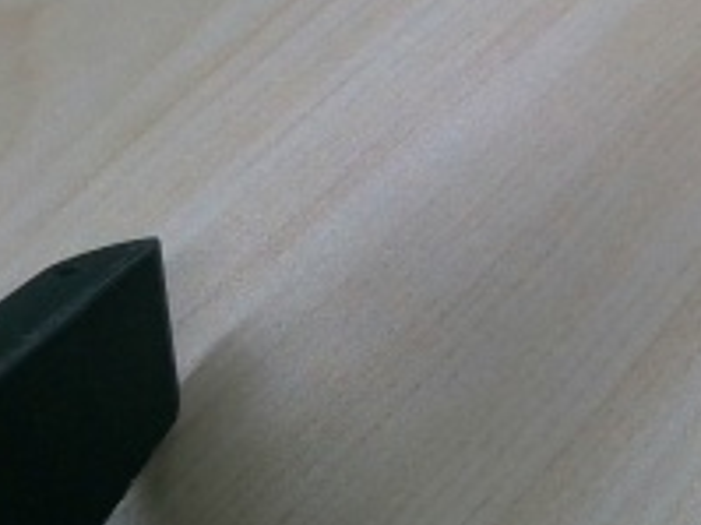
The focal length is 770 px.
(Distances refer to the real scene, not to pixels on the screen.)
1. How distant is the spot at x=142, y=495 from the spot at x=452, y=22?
About 8 cm.
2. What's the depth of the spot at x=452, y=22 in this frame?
About 12 cm.
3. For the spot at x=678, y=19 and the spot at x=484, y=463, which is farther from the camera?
The spot at x=678, y=19.
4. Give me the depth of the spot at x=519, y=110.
About 11 cm.
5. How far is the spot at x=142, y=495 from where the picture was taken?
About 10 cm.
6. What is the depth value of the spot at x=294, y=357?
About 10 cm.
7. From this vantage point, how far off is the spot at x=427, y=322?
About 10 cm.
